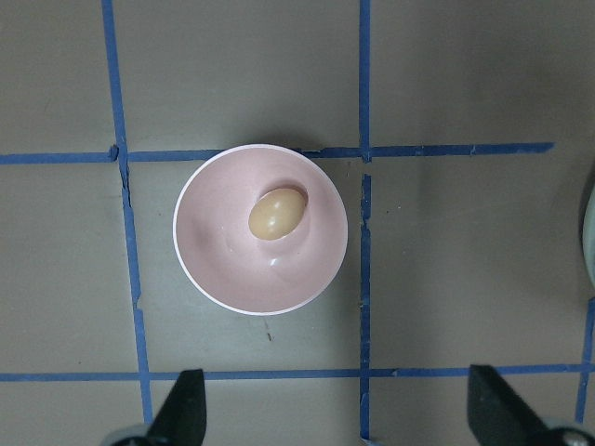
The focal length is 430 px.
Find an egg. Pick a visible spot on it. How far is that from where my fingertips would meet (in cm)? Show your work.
Where the fingertips would meet: pixel (333, 378), depth ~ 16.0 cm
Egg: pixel (277, 213), depth ~ 40.2 cm
Forward = object depth - fingertip depth = 40.2 - 16.0 = 24.2 cm
Right of the fingertips ~ -3.4 cm
Down from the fingertips ~ -6.7 cm
Straight-line distance = sqrt(forward**2 + right**2 + down**2) = sqrt(24.2**2 + (-3.4)**2 + (-6.7)**2) = 25.3 cm
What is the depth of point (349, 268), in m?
0.449
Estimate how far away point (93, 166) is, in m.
0.428
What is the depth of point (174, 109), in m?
0.418
